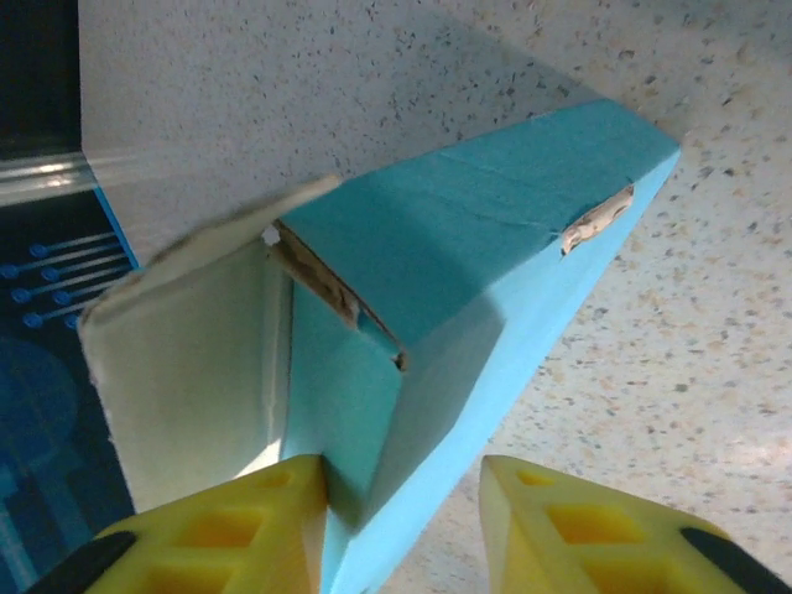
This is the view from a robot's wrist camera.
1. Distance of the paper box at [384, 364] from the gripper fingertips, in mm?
40 millimetres
